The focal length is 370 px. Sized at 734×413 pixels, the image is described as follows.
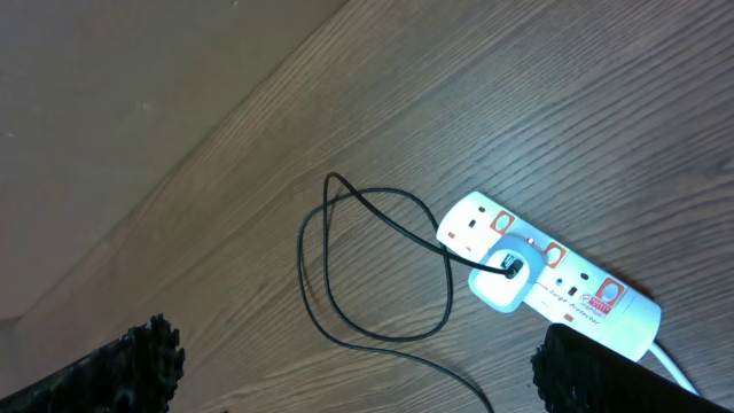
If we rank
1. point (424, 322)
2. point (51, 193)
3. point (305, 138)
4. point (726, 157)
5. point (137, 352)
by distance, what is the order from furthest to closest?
1. point (51, 193)
2. point (305, 138)
3. point (424, 322)
4. point (726, 157)
5. point (137, 352)

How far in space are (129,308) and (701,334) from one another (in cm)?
84.9

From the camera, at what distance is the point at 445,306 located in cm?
41.8

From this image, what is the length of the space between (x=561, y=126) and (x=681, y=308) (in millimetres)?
190

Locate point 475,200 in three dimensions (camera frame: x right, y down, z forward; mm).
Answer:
(113, -5, 378)

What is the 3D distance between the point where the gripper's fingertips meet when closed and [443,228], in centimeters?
30.9

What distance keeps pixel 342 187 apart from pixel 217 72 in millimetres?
225

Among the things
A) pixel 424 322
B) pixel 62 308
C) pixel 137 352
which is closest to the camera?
pixel 137 352

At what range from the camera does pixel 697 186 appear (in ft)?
1.025

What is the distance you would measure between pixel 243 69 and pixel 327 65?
0.116 meters

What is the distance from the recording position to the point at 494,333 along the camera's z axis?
394 millimetres

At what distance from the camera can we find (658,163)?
0.325m

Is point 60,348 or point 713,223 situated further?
point 60,348

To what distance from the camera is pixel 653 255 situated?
32.8 cm

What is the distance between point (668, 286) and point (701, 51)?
7.93 inches

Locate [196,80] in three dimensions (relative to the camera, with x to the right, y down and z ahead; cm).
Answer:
(-21.9, -16.3, 48.5)

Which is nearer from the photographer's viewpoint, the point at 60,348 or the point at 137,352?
the point at 137,352

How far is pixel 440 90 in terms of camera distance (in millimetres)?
416

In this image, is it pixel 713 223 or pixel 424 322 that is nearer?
pixel 713 223

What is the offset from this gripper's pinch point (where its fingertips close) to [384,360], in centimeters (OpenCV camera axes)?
(2.6, 15.7, 36.1)

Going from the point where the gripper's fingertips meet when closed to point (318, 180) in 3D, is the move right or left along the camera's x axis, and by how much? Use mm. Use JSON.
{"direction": "left", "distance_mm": 61}

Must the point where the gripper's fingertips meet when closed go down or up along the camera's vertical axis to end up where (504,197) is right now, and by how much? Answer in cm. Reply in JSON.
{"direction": "up", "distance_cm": 4.2}

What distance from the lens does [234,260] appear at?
0.575m

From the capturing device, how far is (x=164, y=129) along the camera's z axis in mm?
541

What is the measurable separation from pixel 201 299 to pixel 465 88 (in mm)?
517

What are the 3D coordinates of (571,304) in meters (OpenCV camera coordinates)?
(0.190, 0.091, 0.337)

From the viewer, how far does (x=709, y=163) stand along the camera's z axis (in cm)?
30.8
